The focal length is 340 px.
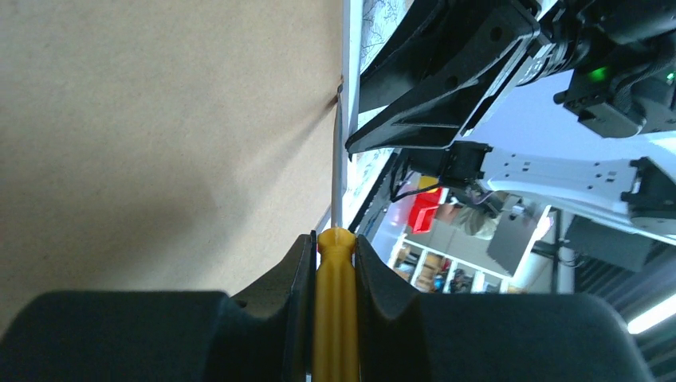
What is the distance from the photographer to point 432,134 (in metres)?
0.249

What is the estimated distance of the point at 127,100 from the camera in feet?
0.265

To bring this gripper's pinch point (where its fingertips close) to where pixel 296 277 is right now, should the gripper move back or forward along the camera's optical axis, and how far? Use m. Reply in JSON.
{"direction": "back", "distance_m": 0.056}

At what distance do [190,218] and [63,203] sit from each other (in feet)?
0.142

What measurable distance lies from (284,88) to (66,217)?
3.63 inches

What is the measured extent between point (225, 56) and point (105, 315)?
0.092 meters

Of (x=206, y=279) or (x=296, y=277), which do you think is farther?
(x=206, y=279)

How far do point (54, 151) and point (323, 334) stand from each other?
7.9 cm

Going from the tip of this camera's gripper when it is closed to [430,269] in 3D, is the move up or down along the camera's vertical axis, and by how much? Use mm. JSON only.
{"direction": "down", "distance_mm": 962}

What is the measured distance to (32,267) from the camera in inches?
2.88

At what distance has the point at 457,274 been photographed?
452.7cm

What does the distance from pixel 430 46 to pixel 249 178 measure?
0.156m

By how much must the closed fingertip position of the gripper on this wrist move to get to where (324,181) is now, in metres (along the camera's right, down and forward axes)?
(-0.008, -0.028, 0.077)

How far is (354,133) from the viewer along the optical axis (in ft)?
0.773

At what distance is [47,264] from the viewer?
0.076 meters

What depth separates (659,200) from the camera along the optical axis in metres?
0.410

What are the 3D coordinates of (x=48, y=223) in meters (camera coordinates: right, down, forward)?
(-0.063, 0.006, 0.073)

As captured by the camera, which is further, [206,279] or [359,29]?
[359,29]

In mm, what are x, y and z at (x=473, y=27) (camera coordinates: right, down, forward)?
(79, -99, 201)

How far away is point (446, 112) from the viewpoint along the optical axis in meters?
0.228

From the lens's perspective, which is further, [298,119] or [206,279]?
[298,119]

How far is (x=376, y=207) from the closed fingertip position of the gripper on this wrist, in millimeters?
404

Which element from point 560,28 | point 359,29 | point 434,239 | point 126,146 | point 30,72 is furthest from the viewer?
point 434,239

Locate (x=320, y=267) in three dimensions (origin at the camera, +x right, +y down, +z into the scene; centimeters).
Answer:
(-0.7, 2.5, 11.9)

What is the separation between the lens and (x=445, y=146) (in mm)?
251

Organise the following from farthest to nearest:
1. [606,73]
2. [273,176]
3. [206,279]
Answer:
[606,73], [273,176], [206,279]

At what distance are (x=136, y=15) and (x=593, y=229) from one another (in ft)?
4.117
